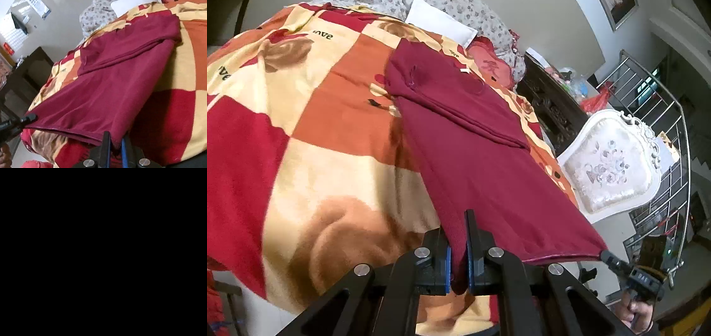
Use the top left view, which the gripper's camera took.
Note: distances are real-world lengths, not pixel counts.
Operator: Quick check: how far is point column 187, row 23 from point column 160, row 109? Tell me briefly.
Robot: Just about 34 centimetres.
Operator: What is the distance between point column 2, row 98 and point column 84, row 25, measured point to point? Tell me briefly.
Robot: Looks like 174 centimetres.
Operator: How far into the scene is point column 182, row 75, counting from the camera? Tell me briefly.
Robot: About 24 centimetres from the camera.
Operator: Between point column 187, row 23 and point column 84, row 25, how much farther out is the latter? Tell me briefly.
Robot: Roughly 91 centimetres.
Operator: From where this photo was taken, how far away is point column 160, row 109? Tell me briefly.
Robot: Close to 22 centimetres.
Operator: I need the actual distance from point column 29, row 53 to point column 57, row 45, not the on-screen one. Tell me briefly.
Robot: That's roughly 65 centimetres.
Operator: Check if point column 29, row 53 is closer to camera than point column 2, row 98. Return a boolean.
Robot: False
